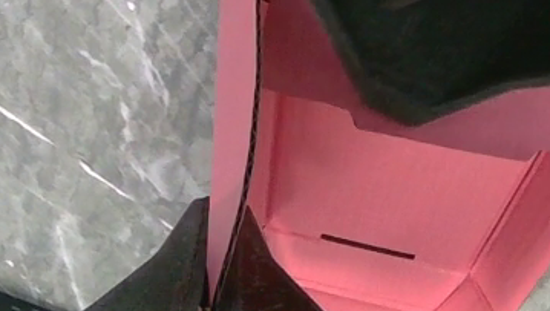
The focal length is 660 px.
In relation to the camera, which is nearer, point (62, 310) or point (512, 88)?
point (512, 88)

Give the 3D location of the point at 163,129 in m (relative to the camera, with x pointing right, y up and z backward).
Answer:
(-0.042, 0.010, -0.248)

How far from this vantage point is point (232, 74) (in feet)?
0.405

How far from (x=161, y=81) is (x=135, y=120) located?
0.077 feet

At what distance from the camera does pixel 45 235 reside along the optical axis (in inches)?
12.43

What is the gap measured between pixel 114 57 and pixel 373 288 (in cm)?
12.5

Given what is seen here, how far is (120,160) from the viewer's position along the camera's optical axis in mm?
267

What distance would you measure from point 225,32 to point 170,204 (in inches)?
5.98

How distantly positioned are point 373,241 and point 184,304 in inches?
5.80

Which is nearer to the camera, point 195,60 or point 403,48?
point 403,48

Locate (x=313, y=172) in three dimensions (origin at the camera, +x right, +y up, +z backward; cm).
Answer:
(1.2, -0.5, -21.2)

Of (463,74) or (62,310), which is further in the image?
(62,310)

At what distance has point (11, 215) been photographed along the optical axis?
0.314 metres

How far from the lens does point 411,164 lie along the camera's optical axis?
0.672 feet

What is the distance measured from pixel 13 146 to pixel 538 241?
8.33 inches

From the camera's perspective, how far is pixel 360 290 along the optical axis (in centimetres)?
24.5

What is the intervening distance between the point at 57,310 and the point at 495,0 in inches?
12.79

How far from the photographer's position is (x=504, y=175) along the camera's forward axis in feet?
0.659

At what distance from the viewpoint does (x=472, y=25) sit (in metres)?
0.088

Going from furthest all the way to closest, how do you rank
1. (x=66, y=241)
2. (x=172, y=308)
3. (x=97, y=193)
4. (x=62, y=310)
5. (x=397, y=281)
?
(x=62, y=310), (x=66, y=241), (x=97, y=193), (x=397, y=281), (x=172, y=308)

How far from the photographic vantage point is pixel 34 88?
0.256 m

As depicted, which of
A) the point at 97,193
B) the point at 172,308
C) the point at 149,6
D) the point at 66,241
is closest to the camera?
the point at 172,308

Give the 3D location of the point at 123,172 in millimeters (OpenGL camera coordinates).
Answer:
(-62, -7, -270)
